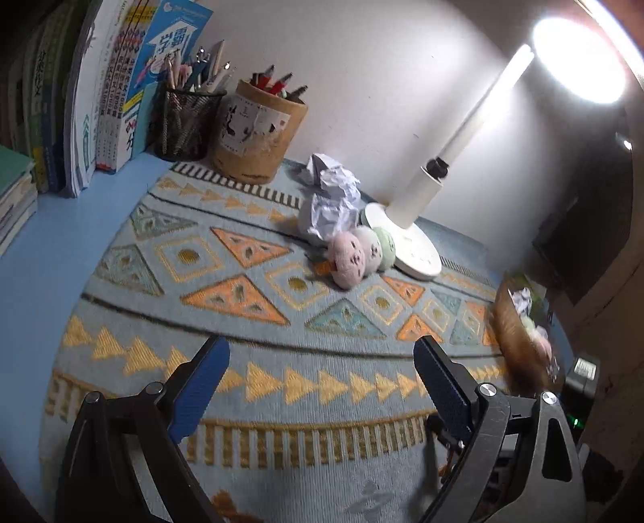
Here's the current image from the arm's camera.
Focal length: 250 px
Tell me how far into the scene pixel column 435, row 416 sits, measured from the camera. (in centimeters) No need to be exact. 18 cm
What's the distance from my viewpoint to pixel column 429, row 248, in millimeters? 390 mm
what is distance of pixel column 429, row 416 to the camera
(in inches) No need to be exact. 7 in
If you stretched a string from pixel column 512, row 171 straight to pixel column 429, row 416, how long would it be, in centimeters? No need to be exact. 52 cm
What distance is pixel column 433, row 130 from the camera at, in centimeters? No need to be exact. 34 cm
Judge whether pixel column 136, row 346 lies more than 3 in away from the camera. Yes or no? Yes
